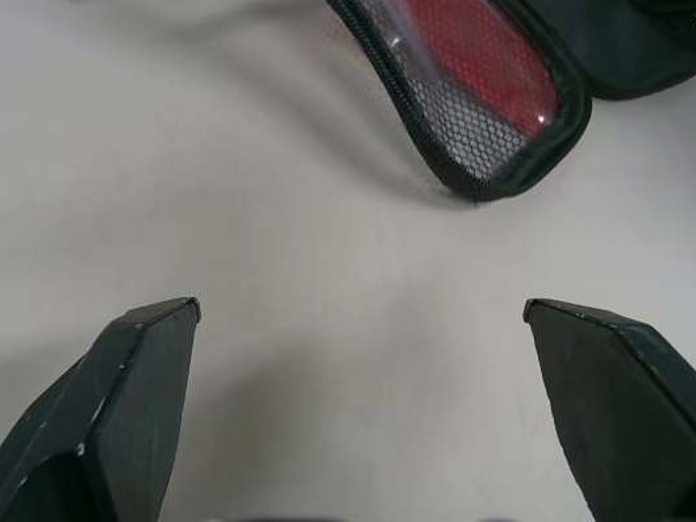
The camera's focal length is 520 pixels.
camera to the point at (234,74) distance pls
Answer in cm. 19.5cm
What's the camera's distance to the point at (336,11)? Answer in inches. 6.4in
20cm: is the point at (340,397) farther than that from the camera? no
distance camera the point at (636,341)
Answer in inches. 2.9in
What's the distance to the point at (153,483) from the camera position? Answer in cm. 7.2cm
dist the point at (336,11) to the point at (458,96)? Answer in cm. 6.5cm
